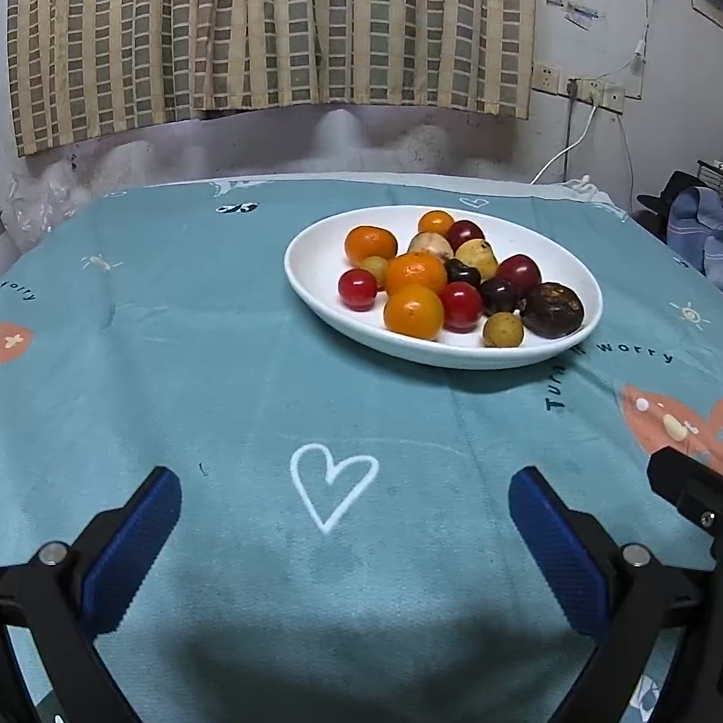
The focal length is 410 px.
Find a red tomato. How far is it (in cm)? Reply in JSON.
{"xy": [356, 286], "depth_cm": 28.2}
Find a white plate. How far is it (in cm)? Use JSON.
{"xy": [315, 260], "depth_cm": 33.6}
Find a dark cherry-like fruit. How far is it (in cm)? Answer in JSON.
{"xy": [499, 296], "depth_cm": 27.3}
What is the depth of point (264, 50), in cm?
69.3
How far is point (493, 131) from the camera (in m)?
0.964
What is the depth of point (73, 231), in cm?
44.2
